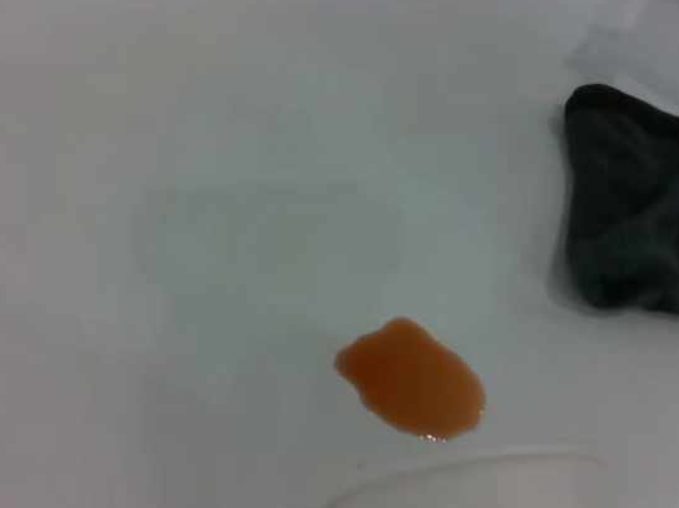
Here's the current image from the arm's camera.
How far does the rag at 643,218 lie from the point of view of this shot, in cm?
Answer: 28.8 cm.
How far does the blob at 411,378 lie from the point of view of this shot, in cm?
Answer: 26.0 cm.
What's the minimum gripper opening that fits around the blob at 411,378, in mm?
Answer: 48 mm.
